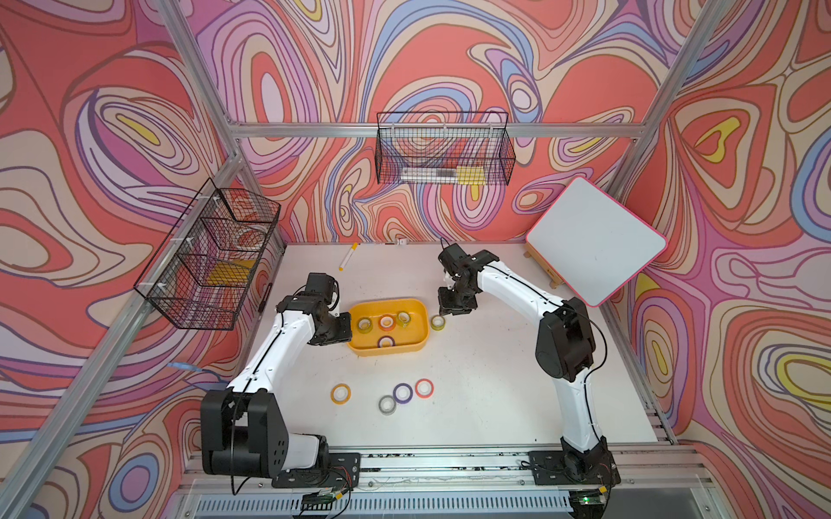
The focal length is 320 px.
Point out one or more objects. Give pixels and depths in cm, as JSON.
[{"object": "orange tape roll", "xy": [341, 393], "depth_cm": 86.8}, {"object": "yellow block in basket", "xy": [226, 273], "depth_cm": 73.0}, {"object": "grey clear tape roll", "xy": [387, 404], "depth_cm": 84.5}]
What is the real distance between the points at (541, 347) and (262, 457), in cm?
46.4
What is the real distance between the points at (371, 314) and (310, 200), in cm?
46.1
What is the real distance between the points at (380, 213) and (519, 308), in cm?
70.3
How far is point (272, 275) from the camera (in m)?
1.19
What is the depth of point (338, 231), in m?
1.22
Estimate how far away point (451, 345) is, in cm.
95.1
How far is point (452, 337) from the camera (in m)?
0.97
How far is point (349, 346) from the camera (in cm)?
89.0
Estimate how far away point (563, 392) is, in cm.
60.3
